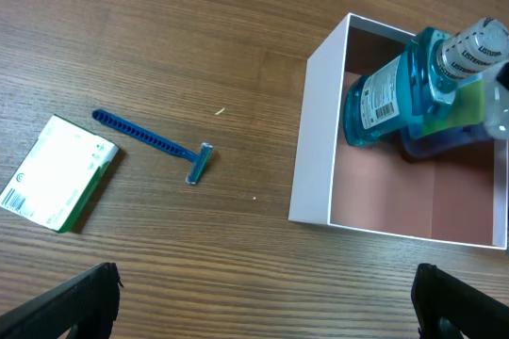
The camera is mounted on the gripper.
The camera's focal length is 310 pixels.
Check the length of the box at (45,194). A rough figure will do. Don't use digits.
Nine centimetres
From this vantage point, how far off is the box at (45,194)? A rough figure will do. Don't use digits.
Twenty-five centimetres
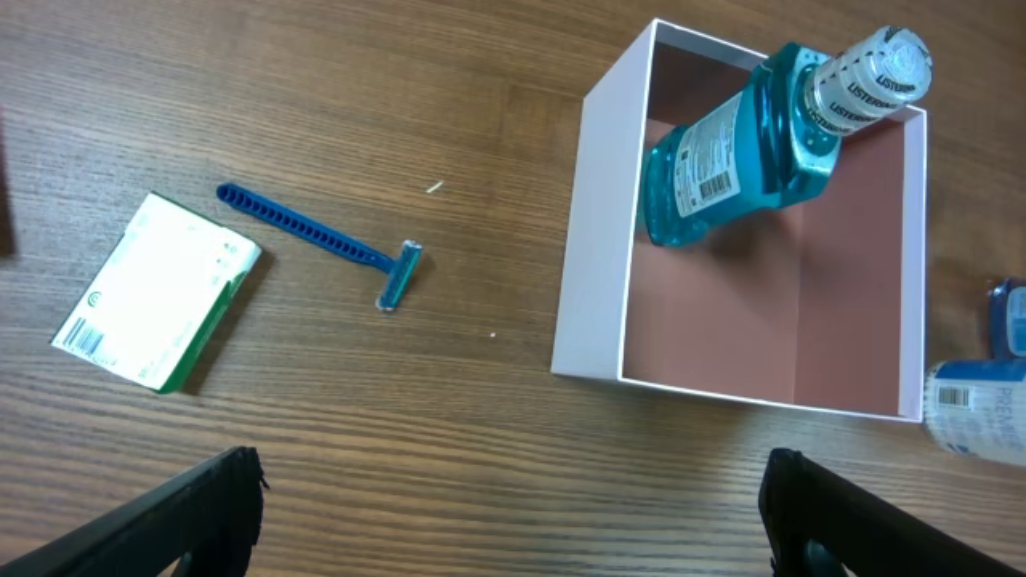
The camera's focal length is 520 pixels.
From this vantage point, how far off is the teal bottle at (735,165)? A rough figure will do. Don't use digits.
Twenty-six centimetres
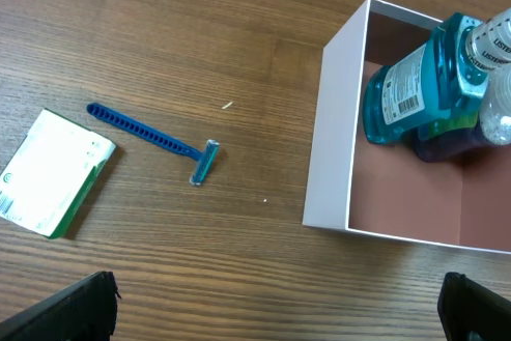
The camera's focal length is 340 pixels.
From this vantage point, how far off is the box at (37,193)? A rough figure will do. Don't use digits.
Twenty-five centimetres
